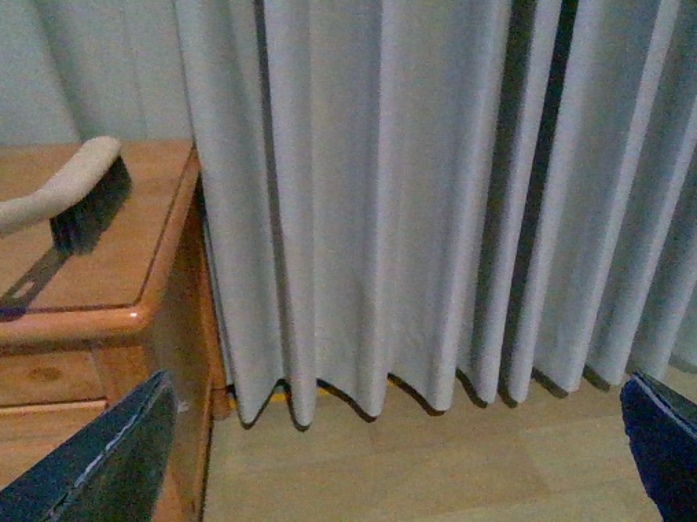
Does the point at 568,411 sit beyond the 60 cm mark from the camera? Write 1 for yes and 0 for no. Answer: 1
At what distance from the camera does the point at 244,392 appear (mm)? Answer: 928 mm.
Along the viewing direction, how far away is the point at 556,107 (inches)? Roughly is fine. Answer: 30 in.
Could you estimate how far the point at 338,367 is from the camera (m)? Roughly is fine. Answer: 0.98 m.
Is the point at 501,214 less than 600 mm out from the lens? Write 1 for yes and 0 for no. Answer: 0
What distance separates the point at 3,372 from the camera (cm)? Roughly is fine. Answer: 43 cm.
